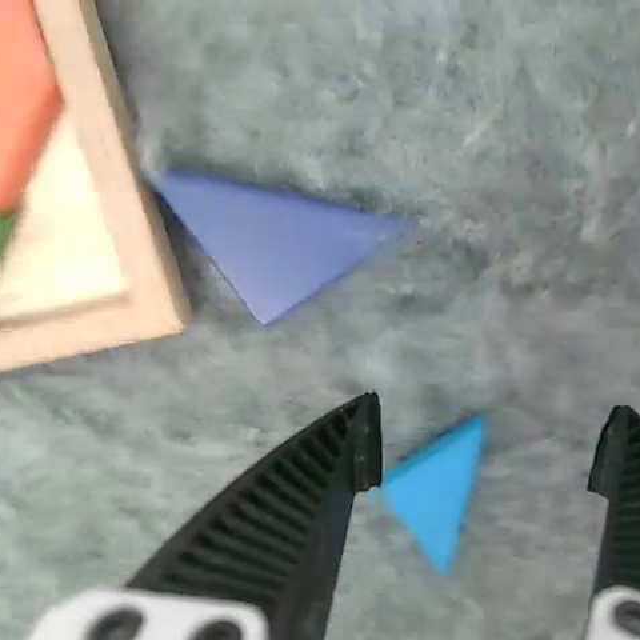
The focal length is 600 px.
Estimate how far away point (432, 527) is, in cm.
16.9
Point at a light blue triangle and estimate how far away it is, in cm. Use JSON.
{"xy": [427, 490], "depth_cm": 16.6}
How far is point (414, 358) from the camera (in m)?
0.16
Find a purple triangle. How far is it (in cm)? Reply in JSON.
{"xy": [279, 247], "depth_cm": 15.1}
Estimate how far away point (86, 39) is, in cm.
14.1
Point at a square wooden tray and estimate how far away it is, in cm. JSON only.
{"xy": [87, 279], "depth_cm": 15.8}
